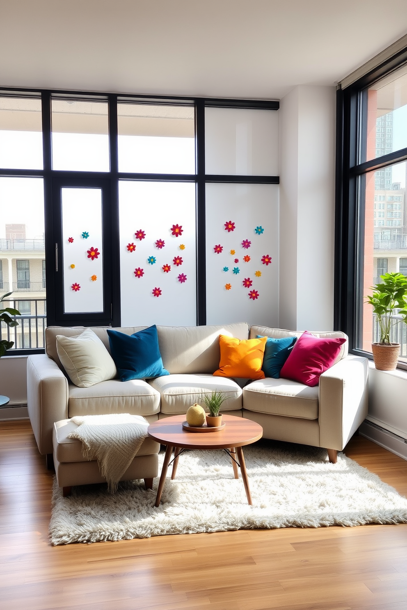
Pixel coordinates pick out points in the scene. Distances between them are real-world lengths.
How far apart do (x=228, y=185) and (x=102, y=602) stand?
3888mm

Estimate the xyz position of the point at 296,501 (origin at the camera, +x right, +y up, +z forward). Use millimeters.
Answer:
(526, -1111, 2893)

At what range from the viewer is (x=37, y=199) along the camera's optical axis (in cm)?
475

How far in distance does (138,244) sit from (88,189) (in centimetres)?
69

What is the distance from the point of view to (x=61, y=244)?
4.75m

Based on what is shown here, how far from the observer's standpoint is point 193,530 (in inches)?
103

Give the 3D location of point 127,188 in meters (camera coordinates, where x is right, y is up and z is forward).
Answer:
(-0.72, 1.11, 4.87)

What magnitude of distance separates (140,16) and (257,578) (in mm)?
3331

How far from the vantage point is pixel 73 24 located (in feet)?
11.3

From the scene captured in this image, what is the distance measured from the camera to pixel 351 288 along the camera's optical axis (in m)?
4.74

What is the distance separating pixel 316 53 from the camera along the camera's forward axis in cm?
397

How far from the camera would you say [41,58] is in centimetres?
400

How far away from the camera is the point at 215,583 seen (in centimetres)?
217

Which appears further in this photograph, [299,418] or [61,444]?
[299,418]

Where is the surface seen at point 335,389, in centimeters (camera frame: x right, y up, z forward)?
(89, -57, 346)

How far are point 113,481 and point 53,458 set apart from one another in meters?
0.54

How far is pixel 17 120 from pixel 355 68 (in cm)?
301

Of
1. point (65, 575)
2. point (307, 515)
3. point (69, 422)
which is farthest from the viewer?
point (69, 422)

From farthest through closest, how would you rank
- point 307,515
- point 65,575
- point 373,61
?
point 373,61
point 307,515
point 65,575

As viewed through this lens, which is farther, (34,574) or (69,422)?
(69,422)

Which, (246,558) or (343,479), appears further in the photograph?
(343,479)

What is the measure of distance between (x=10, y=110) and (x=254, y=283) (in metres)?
2.80

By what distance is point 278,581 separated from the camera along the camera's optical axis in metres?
2.18
